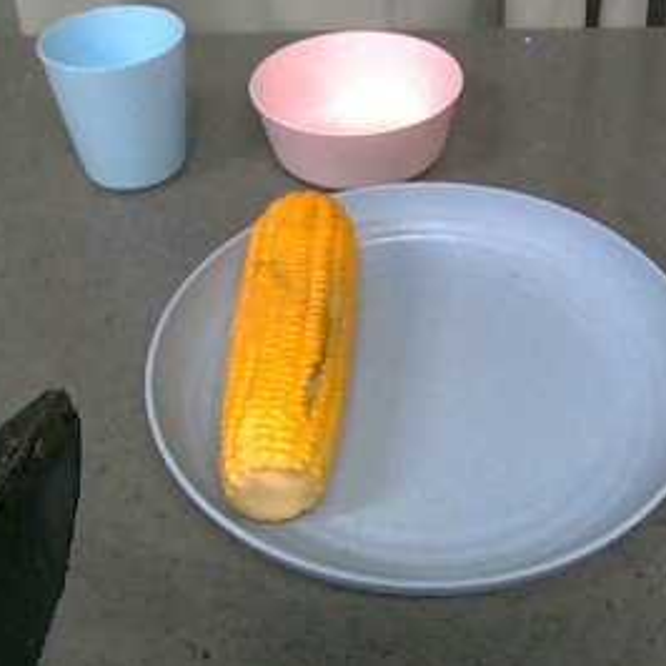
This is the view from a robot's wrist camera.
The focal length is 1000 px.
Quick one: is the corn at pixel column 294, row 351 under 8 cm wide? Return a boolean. True
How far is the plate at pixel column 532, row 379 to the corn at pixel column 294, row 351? Approximately 10.6 cm
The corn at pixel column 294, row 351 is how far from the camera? Approximately 37.3 cm
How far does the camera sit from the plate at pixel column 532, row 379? Approximately 41.7 cm
